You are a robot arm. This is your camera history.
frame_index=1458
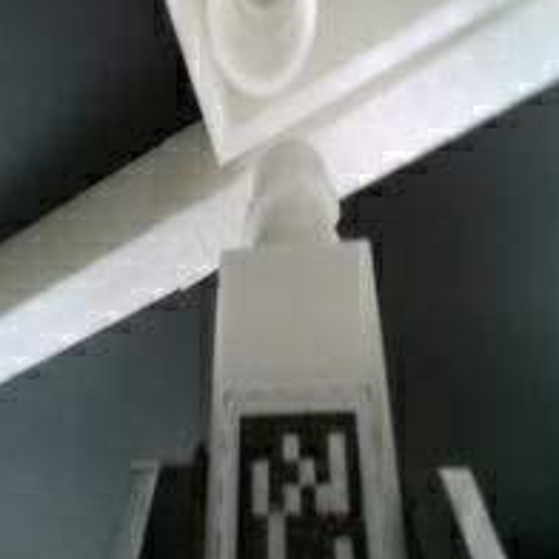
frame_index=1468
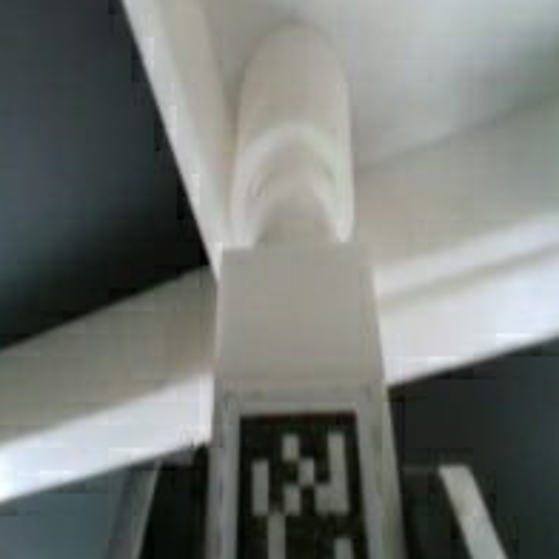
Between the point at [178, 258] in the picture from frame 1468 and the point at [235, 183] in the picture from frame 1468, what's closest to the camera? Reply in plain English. It's the point at [235, 183] in the picture from frame 1468.
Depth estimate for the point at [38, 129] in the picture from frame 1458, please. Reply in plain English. Looks like 0.19 m.
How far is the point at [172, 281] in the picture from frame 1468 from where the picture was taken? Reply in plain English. The point at [172, 281] in the picture from frame 1468 sits about 0.18 m away.
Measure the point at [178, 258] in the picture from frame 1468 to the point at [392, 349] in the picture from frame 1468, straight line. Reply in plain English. They're about 0.08 m apart.
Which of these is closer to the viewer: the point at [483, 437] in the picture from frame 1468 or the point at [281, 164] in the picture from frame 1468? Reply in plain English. The closer one is the point at [281, 164] in the picture from frame 1468.
